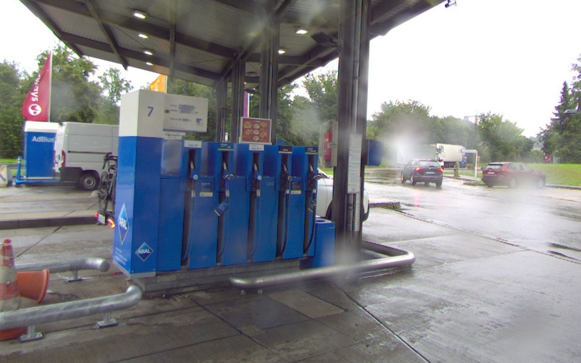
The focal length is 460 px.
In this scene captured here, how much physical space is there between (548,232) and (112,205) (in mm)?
8501

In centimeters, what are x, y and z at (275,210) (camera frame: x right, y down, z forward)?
(-19, 33, 559)

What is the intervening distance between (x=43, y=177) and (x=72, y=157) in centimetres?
267

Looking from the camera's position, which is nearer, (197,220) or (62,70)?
(197,220)

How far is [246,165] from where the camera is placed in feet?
17.2

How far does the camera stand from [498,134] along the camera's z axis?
7960 cm

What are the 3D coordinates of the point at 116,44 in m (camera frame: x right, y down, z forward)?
(-7.80, -5.89, 20.09)

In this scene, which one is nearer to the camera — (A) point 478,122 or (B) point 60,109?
(B) point 60,109

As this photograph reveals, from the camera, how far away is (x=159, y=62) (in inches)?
838

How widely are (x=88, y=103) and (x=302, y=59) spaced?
29053 millimetres

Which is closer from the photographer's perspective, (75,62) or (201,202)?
(201,202)

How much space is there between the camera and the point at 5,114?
37.8 metres

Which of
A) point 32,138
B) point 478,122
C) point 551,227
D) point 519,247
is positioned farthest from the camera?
point 478,122

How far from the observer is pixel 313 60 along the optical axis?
1968cm

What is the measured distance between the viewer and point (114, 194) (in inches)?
175

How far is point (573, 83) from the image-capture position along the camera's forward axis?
51596 millimetres

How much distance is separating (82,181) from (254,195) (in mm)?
13716

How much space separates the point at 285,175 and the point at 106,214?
204 cm

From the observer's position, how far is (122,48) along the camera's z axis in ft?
66.8

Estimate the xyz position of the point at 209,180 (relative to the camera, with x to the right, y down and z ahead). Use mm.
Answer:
(-882, -15, 5000)

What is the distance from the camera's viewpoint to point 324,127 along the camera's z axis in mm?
6347

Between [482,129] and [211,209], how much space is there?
81495 millimetres

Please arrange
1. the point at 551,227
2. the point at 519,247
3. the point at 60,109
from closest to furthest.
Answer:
the point at 519,247 → the point at 551,227 → the point at 60,109
